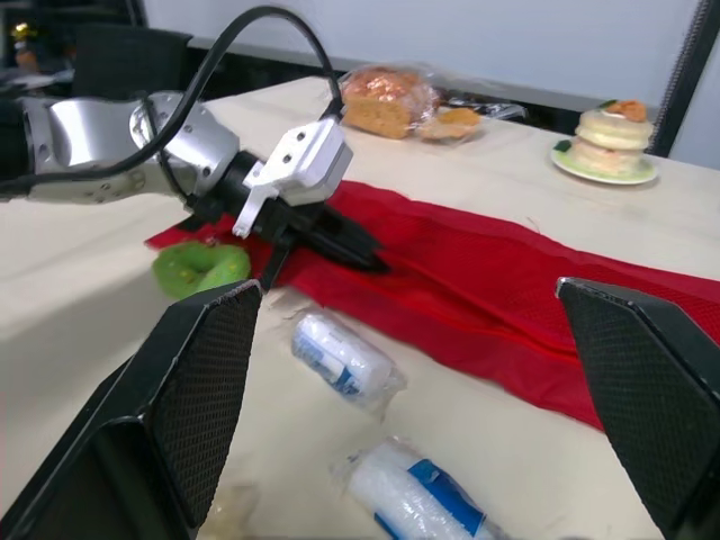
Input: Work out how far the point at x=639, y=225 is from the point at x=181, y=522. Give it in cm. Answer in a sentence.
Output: The distance from the point at x=639, y=225 to the point at x=181, y=522 is 48.8 cm.
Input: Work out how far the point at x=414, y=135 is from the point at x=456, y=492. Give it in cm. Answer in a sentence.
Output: The distance from the point at x=414, y=135 to the point at x=456, y=492 is 52.4 cm.
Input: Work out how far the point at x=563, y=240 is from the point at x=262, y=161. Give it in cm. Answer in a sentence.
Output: The distance from the point at x=563, y=240 to the point at x=262, y=161 is 27.8 cm.
